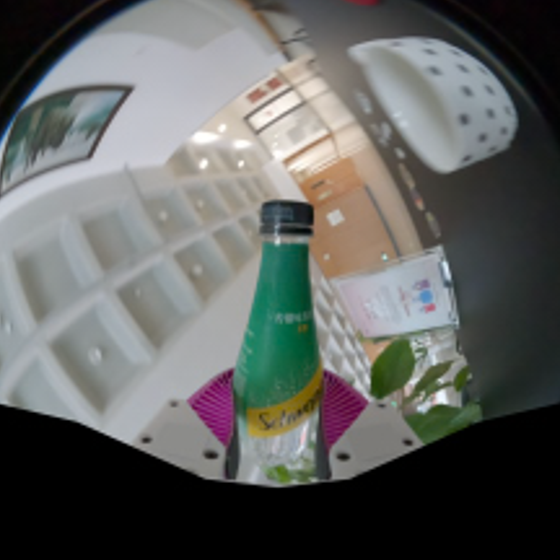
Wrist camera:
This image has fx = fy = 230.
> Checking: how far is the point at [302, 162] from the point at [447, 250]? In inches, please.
The distance is about 317.2 inches.
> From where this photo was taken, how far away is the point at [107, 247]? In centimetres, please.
232.4 centimetres.
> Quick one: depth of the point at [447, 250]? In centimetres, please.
Close to 39.0 centimetres.
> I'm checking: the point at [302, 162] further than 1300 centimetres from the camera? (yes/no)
no
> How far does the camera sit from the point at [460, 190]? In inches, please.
8.1 inches or so.
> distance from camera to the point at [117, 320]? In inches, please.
It's about 78.7 inches away.
